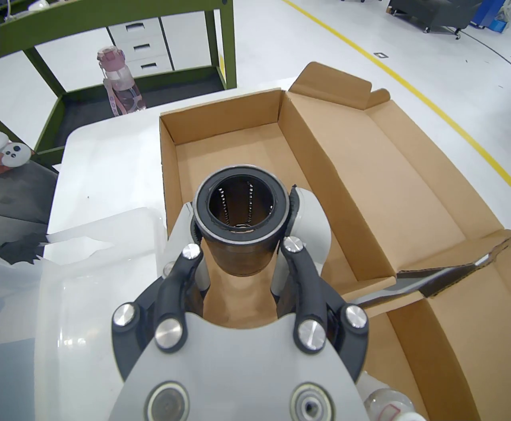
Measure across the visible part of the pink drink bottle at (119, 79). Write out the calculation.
Actual span ≈ 9.8 cm
Endpoints: (103, 84), (132, 76)
Span in pixels = √((132 - 103)² + (84 - 76)²) = 30 px
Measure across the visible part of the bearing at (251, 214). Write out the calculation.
Actual span ≈ 5.2 cm
Endpoints: (204, 238), (288, 196)
Span in pixels = √((288 - 204)² + (238 - 196)²) = 94 px
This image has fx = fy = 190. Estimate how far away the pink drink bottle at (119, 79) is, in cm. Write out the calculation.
Depth = focal length · actual span / span in pixels = 190 · 9.8 / 30 = 62.1 cm
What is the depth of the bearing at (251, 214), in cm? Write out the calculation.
Depth = focal length · actual span / span in pixels = 190 · 5.2 / 94 = 10.5 cm
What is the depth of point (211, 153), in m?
0.342
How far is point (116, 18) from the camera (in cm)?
35.2
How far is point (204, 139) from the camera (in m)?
0.358
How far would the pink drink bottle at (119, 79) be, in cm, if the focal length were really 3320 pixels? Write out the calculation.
Depth = focal length · actual span / span in pixels = 3320 · 9.8 / 30 = 1084.5 cm
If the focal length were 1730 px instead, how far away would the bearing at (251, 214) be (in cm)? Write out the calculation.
Depth = focal length · actual span / span in pixels = 1730 · 5.2 / 94 = 95.7 cm
